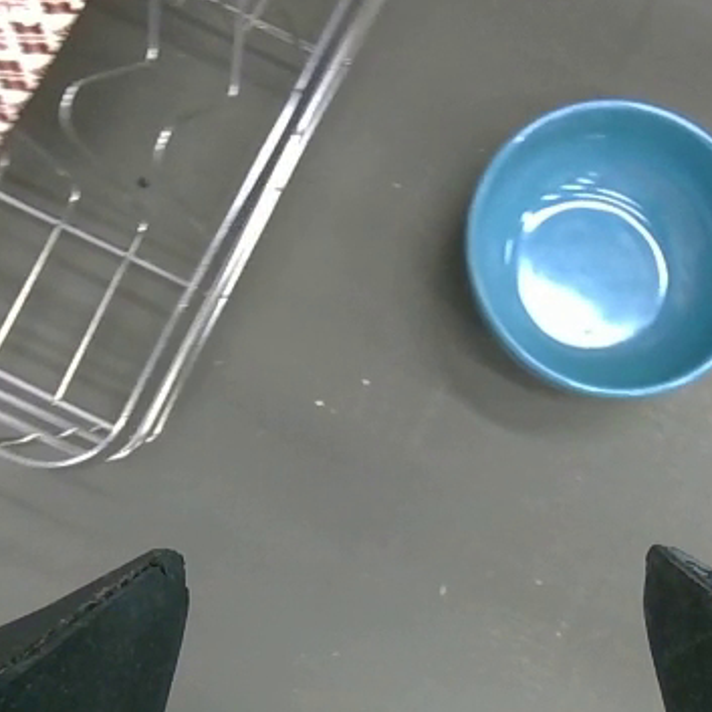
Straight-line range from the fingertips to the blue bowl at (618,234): 9 inches.
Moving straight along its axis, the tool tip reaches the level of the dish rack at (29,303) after 7 inches.
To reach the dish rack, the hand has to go left.
